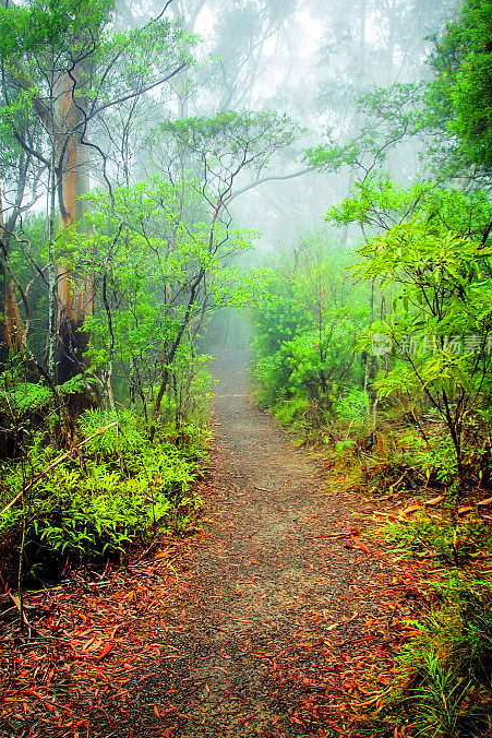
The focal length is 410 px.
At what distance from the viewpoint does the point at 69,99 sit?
7272mm

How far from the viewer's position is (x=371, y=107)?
754cm

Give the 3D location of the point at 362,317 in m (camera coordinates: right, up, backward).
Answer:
(1.89, 0.85, -6.50)

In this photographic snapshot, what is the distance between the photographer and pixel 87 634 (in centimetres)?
239

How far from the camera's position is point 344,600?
2447 millimetres

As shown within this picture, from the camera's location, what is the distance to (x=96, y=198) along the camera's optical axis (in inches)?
213

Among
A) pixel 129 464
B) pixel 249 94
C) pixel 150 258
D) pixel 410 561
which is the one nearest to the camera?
pixel 410 561

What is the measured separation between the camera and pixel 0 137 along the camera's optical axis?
7.21 metres

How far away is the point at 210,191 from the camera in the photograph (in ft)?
24.3

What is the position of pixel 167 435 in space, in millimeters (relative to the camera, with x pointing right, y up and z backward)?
(-952, -789, -5030)

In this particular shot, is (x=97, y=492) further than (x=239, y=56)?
No

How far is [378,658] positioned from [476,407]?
2016 millimetres

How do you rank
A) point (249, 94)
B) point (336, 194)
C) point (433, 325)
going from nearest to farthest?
point (433, 325)
point (249, 94)
point (336, 194)

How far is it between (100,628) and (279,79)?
3652 centimetres

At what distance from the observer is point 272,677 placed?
77.4 inches

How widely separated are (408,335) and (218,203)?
3.91 metres

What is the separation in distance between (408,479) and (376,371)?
2.52 meters

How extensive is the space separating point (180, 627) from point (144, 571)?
697 mm

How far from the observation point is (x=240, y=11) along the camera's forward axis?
63.6ft

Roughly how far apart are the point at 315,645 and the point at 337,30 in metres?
29.1

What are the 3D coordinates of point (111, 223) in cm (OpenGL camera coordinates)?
(-185, 202, -552)

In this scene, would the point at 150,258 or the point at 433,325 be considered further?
the point at 150,258

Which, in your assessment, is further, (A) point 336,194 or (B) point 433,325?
(A) point 336,194
